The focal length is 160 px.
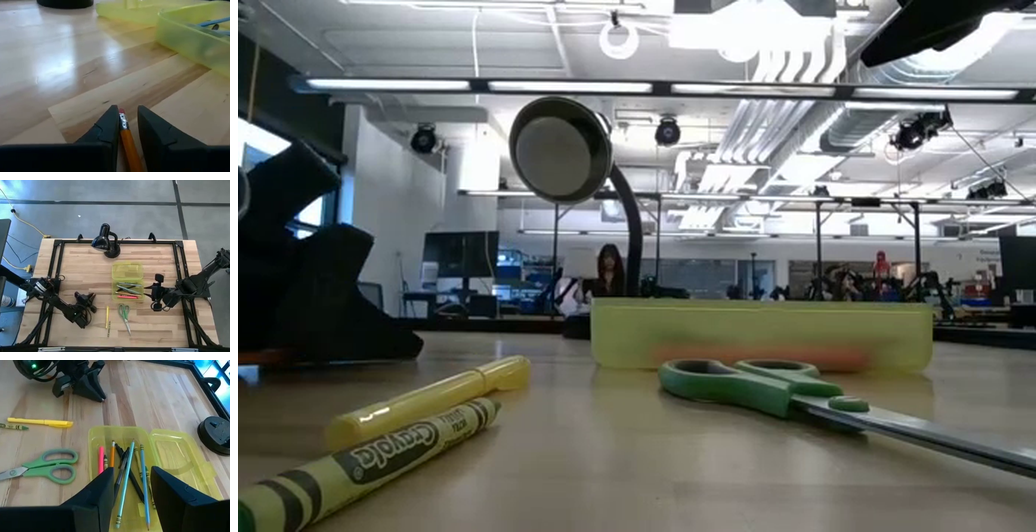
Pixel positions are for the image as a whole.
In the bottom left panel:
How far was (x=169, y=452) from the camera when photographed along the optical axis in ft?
1.278

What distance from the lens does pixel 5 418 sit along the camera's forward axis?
0.340 m

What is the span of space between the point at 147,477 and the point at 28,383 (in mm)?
393

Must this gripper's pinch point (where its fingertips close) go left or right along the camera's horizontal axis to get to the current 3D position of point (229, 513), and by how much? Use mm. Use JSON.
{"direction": "right", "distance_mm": 16}

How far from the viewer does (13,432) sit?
32.7 cm

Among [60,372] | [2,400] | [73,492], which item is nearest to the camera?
[73,492]

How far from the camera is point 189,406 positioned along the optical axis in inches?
20.45

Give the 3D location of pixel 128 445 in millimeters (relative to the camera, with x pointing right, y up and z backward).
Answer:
(33, 2, -373)

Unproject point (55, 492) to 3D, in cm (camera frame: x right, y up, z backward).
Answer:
(-10.8, -8.5, -28.1)

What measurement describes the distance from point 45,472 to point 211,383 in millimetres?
679

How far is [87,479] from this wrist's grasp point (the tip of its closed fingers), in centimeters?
21.6

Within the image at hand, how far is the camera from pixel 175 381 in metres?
0.589

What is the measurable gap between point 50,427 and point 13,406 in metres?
0.105

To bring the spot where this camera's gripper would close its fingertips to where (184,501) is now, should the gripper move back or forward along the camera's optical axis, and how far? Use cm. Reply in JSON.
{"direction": "back", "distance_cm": 5.0}

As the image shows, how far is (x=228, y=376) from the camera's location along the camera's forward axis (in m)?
2.967

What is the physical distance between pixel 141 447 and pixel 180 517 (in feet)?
1.004

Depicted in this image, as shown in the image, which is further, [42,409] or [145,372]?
[145,372]

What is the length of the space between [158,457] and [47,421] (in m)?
0.273

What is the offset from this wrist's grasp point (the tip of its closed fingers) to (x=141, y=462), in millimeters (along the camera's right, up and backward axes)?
(48, -19, -234)

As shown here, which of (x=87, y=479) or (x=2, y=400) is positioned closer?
(x=87, y=479)

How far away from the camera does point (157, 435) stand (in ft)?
1.353

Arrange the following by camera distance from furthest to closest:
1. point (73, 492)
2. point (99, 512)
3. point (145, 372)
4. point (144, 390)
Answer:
point (145, 372) > point (144, 390) > point (73, 492) > point (99, 512)

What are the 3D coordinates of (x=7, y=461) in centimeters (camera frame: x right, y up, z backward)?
(-20.4, -2.9, -29.2)

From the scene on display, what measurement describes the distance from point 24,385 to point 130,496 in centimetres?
38.8

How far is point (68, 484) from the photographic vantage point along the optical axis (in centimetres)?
29.5

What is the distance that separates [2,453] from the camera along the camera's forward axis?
0.977 ft

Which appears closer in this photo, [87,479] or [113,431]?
[87,479]
